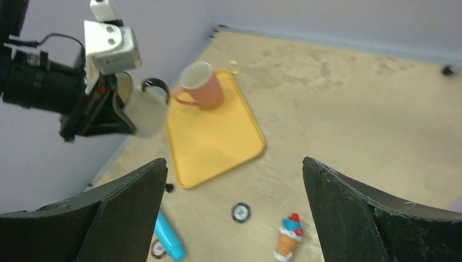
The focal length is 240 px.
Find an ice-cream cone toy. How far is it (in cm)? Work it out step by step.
Location: (291, 230)
Edge pixels: (279, 235), (301, 240)
Size in pixels = sqrt((301 - 279)^2 + (240 - 235)^2) = 23 px
Actual size ≈ 3.5 cm
Distance from the camera = focal length * actual size / size in pixels = 240 * 3.5 / 23 = 36.5 cm
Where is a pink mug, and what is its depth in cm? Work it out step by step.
Location: (199, 83)
Edge pixels: (179, 80), (221, 88)
Size in pixels = sqrt((221 - 179)^2 + (88 - 80)^2) = 43 px
Actual size ≈ 10.1 cm
Distance from the camera = focal length * actual size / size in pixels = 240 * 10.1 / 43 = 56.4 cm
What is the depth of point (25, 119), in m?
0.513
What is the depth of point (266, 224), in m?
0.437
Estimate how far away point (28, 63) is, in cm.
22.8
